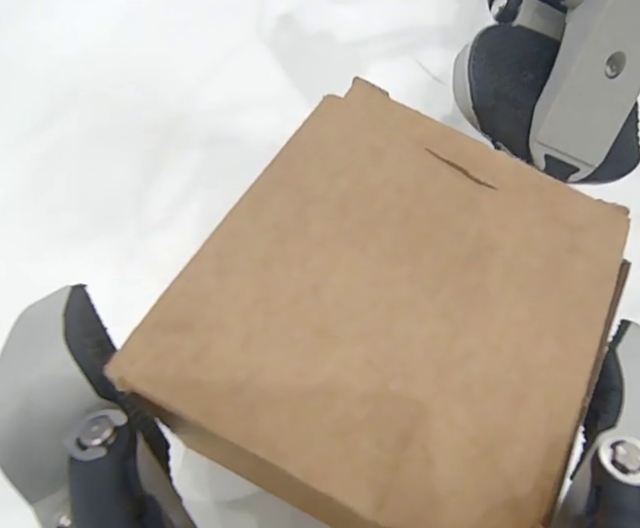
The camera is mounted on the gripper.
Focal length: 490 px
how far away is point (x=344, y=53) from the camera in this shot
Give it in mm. 246 mm from the camera.
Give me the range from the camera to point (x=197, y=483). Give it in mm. Point (x=197, y=483) sits about 147 mm away.
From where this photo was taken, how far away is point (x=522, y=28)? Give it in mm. It's about 151 mm away.
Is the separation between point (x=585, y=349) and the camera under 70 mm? Nope.
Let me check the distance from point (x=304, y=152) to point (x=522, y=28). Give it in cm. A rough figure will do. Around 9 cm.
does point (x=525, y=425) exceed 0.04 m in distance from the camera Yep.
